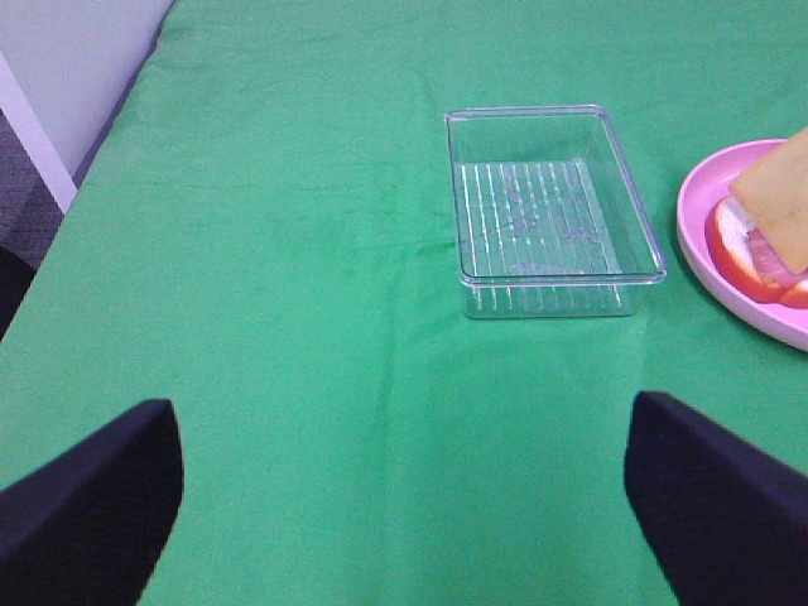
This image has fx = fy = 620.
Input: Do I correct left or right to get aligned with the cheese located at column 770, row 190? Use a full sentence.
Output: To line up with the cheese located at column 770, row 190, the gripper must shift right.
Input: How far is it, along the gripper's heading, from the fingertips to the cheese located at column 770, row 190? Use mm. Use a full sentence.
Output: Moving straight along its axis, the tool tip reaches the level of the cheese located at column 770, row 190 after 319 millimetres.
